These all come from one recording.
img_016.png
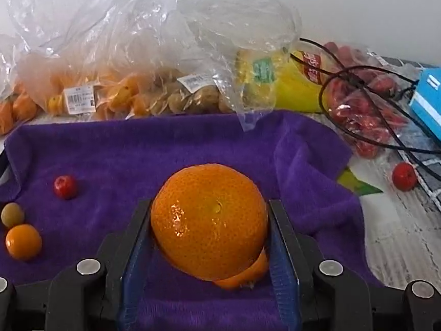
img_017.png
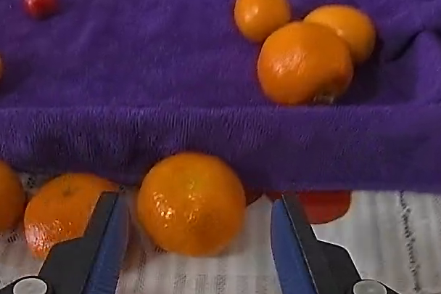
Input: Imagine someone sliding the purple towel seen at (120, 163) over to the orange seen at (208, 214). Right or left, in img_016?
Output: right
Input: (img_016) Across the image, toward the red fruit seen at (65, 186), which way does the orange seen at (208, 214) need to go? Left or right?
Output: left
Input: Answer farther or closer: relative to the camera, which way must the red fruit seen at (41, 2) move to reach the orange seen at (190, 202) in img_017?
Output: closer
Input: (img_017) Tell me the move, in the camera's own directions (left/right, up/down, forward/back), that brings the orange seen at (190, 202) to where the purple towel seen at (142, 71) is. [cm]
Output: 2.7 cm left, then 5.0 cm up, then 8.9 cm forward
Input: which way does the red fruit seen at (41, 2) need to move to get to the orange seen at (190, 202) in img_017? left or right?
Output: right
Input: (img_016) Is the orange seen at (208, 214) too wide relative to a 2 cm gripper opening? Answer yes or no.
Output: yes
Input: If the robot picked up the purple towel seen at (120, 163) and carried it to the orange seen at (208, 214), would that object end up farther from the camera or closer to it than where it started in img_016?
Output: closer
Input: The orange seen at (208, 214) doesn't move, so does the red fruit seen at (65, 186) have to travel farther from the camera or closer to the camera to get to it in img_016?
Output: closer
